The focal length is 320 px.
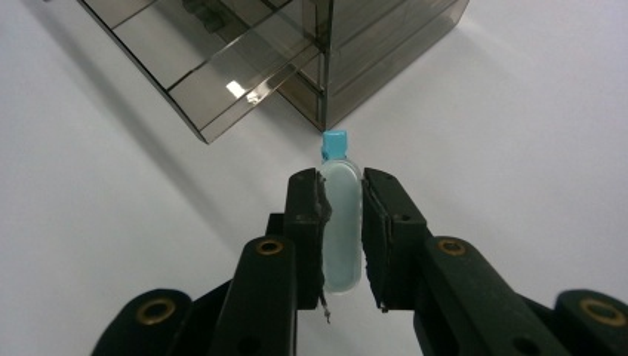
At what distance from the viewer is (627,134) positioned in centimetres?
19.8

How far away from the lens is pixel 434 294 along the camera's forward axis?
6.5 cm

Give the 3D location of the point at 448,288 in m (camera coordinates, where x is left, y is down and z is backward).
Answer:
(-0.025, 0.021, -0.060)

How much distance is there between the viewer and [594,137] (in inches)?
7.76

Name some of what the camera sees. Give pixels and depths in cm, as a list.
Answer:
- blue cap (336, 144): 10.5 cm
- small pale bottle (341, 229): 10.0 cm

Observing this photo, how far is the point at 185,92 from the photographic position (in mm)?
101

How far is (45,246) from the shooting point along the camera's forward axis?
0.180m

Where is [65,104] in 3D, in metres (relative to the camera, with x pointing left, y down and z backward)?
(0.166, -0.050, -0.215)

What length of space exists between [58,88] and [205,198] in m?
0.137

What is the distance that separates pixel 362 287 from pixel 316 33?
4.87 inches

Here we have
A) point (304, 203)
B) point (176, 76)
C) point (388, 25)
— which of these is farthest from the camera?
point (176, 76)

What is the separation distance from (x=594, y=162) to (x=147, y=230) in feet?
0.873

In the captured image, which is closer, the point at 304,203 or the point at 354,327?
the point at 304,203

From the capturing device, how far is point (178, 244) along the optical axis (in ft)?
0.587

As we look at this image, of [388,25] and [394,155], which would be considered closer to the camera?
[388,25]

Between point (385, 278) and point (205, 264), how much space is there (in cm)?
12.5

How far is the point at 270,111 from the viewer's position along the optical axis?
208 mm

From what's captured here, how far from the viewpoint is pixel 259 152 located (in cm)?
19.8
